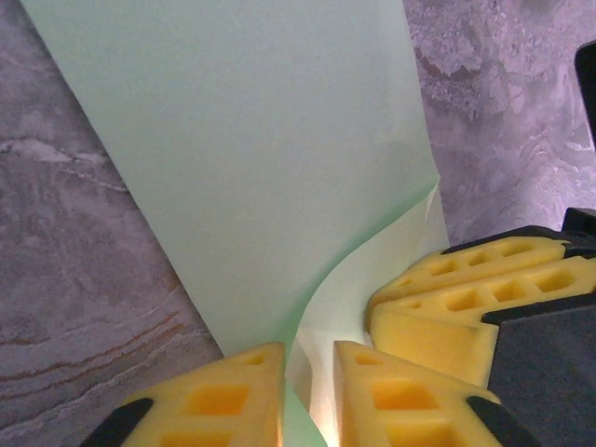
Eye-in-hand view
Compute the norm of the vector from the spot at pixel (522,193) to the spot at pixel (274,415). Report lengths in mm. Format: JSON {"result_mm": 171}
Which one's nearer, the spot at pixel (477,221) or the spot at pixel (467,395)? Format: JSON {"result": "spot at pixel (467,395)"}
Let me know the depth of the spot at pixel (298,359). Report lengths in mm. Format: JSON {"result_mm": 106}
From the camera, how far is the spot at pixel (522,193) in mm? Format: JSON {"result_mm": 183}
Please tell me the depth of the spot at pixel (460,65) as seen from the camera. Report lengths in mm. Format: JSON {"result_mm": 136}
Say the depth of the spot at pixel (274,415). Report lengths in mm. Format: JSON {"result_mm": 68}
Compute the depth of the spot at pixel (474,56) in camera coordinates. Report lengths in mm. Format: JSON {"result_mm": 140}
